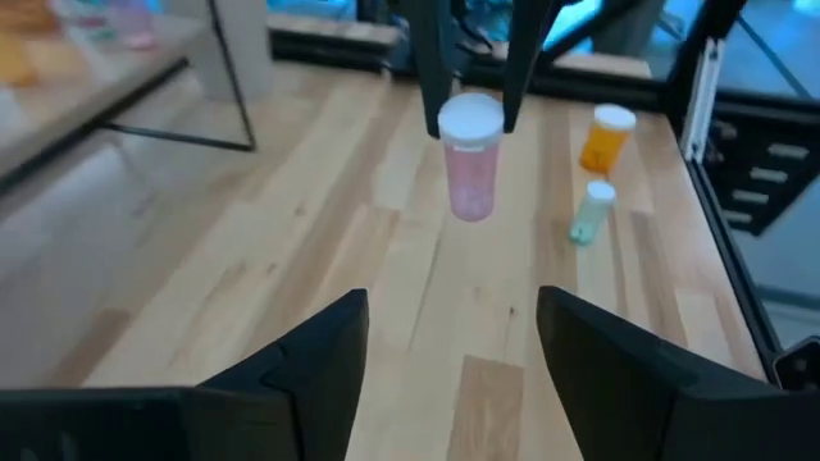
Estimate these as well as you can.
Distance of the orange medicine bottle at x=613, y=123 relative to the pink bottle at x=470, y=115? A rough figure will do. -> roughly 0.35 metres
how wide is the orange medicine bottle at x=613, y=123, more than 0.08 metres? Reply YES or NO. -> NO
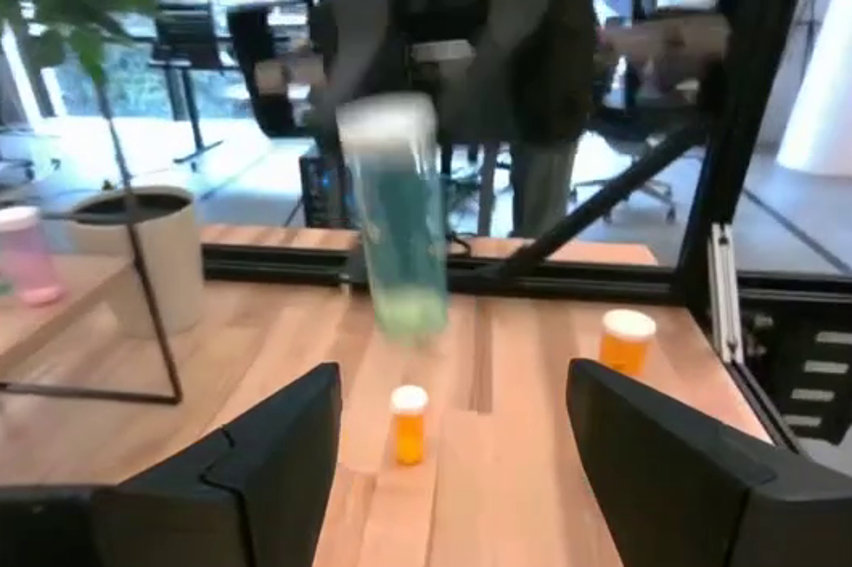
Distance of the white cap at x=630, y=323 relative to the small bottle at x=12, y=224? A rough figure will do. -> roughly 0.48 metres
